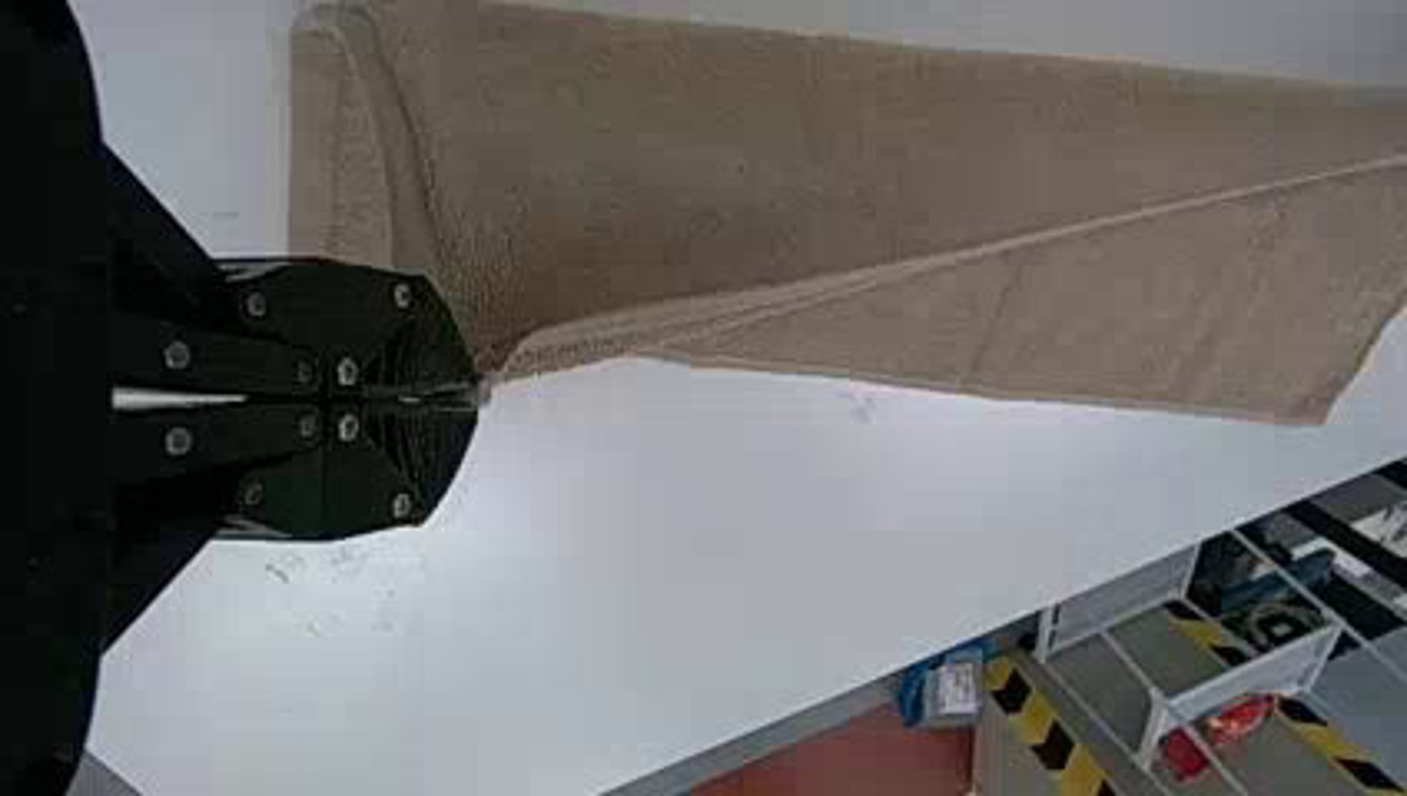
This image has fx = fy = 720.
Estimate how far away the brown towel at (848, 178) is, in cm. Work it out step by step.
Real size ≈ 17.6 cm
Opposite edges: (832, 371), (860, 44)
Apparent size = √((860 − 832)² + (371 − 44)²) = 328 px
Depth = focal length × real size ÷ apparent size = 720 × 17.6 ÷ 328 = 38.6 cm
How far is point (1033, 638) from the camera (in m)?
2.275
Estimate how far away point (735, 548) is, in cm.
48.8
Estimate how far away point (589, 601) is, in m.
0.468
